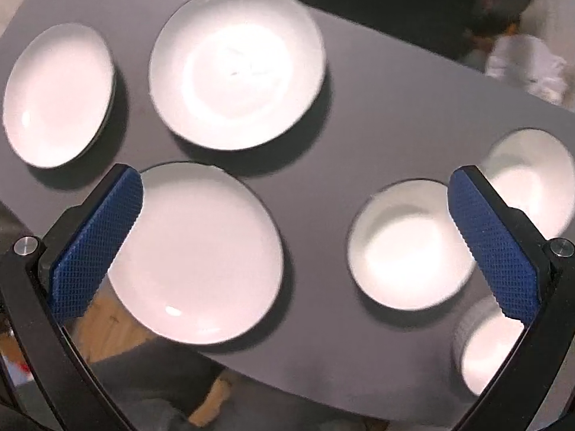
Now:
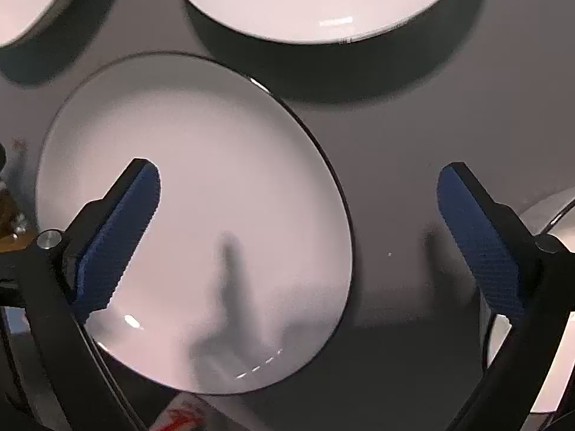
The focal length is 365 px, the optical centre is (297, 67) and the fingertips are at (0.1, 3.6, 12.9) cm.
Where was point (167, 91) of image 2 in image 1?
[174, 182]
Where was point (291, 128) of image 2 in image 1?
[242, 191]
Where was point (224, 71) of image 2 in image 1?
[204, 167]
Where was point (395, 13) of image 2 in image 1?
[281, 127]
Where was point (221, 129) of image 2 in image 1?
[205, 197]
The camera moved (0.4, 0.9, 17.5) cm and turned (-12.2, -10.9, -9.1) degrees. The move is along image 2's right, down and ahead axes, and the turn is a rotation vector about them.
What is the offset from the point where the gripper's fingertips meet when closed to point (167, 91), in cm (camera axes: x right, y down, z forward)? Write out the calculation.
Match in image 1: (174, 182)
Lens distortion: too large to triangulate
Depth by eye ≈ 16.4 cm
Right of the camera ≈ -6.1 cm
Down from the camera ≈ 1.1 cm
Offset = (right, down, depth) - fingertips = (-6.1, 1.1, 16.4) - (0.1, 3.6, 12.9) = (-6.2, -2.5, 3.5) cm
Between the fingers? no
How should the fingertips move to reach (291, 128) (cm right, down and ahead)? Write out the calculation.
Match in image 1: (242, 191)
Lens distortion: too large to triangulate
Depth by eye ≈ 14.1 cm
Right of the camera = (x - centre x) · depth / focal length = (291 - 297) · 14.1 / 365 = -0.2 cm
Down from the camera = (y - centre y) · depth / focal length = (128 - 67) · 14.1 / 365 = 2.4 cm
Offset = (right, down, depth) - fingertips = (-0.2, 2.4, 14.1) - (0.1, 3.6, 12.9) = (-0.3, -1.2, 1.2) cm
Between the fingers? maybe
